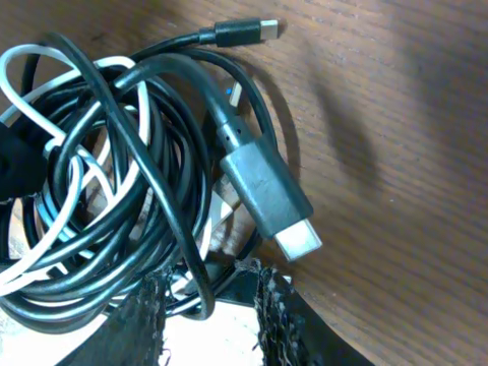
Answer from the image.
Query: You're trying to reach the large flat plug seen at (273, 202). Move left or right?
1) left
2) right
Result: 2
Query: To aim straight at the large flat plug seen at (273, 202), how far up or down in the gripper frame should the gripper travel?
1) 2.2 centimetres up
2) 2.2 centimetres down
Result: 1
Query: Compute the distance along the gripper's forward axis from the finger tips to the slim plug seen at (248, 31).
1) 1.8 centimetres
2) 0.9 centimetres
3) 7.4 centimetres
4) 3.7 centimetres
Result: 3
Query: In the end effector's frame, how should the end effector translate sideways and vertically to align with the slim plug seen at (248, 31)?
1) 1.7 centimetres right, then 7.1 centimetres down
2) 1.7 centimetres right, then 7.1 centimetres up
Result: 2
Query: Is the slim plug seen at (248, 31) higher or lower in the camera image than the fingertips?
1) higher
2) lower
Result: 1
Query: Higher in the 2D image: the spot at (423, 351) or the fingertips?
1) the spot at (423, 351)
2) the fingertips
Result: 2
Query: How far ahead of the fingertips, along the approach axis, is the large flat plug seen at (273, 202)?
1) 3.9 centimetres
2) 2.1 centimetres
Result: 2
